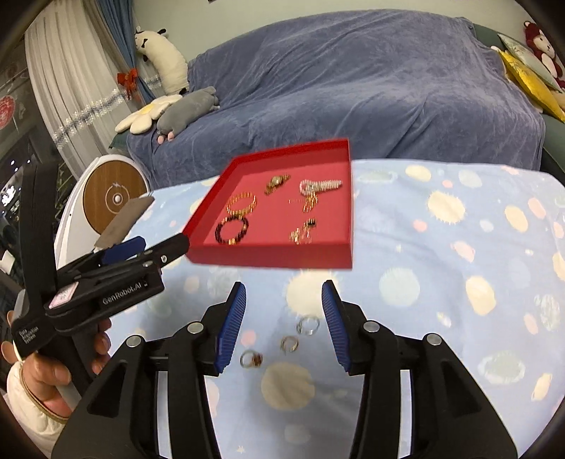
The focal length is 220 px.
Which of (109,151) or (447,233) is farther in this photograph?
(109,151)

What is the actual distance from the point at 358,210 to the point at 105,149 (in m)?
1.70

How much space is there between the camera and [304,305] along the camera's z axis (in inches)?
8.82

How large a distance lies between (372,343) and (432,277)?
0.598 feet

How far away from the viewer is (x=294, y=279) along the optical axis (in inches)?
9.89

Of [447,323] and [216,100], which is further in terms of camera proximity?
[216,100]

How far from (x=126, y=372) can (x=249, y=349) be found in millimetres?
176

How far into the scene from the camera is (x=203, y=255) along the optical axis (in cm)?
28.7

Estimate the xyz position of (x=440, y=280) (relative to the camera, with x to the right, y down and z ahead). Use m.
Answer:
(0.172, 0.056, 0.187)

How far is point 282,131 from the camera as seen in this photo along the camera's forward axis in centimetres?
79.3

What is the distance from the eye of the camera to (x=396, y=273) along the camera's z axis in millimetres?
215

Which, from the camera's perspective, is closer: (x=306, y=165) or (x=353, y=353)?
(x=353, y=353)

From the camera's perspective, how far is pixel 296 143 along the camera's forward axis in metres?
0.80

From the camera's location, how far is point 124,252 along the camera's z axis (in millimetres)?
187

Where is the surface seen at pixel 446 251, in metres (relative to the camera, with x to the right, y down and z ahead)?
(0.196, 0.027, 0.205)

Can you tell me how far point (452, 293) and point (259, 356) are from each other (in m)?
0.21

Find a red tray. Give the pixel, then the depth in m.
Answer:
[272,256], 0.248 m

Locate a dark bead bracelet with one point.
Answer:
[231, 230]

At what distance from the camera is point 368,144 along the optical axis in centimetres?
70.1
